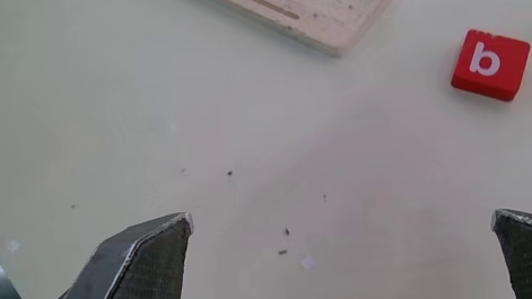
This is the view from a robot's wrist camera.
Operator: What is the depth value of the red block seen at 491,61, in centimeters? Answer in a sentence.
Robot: From where the picture was taken, the red block seen at 491,61 is about 21.0 cm away.
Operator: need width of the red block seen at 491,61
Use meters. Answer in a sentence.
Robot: The width of the red block seen at 491,61 is 0.030 m.
